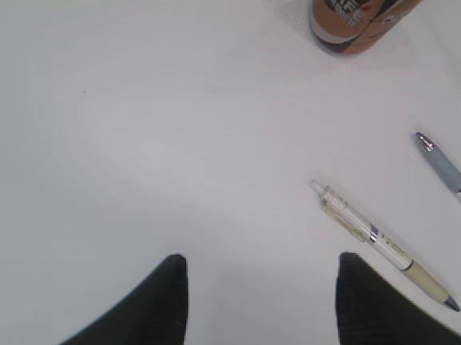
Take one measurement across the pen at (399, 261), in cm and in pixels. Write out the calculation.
Real size ~ 14.7 cm
Edge pixels: (309, 183), (456, 311)
Size in the image = sqrt((456 - 309)**2 + (311 - 183)**2) = 195 px
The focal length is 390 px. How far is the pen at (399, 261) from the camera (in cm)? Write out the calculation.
Distance from the camera = focal length * real size / size in the image = 390 * 14.7 / 195 = 29.4 cm
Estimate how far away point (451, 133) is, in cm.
31.3
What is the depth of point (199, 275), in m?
0.274
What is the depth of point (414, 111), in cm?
31.0
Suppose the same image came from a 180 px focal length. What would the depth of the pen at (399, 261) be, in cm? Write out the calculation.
Distance from the camera = focal length * real size / size in the image = 180 * 14.7 / 195 = 13.6 cm
